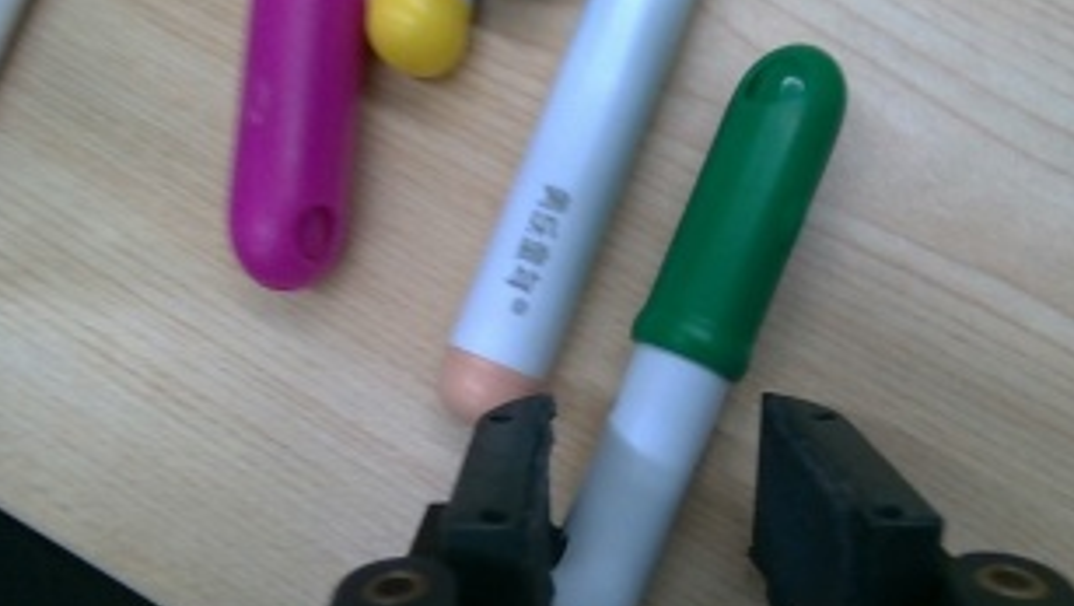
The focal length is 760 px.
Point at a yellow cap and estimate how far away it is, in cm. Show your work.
Location: (428, 50)
Edge pixels: (369, 29), (467, 29)
Span in pixels = 467 - 369 = 98 px
True span ≈ 1.4 cm
Distance = focal length * true span / span in pixels = 760 * 1.4 / 98 = 10.9 cm
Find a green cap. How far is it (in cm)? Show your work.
Location: (701, 317)
Edge pixels: (686, 357), (811, 48)
Span in pixels = sqrt((811 - 686)^2 + (357 - 48)^2) = 333 px
True span ≈ 4.6 cm
Distance = focal length * true span / span in pixels = 760 * 4.6 / 333 = 10.5 cm
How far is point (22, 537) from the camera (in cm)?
12.3
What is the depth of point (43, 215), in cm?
12.4
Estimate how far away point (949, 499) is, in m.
0.114
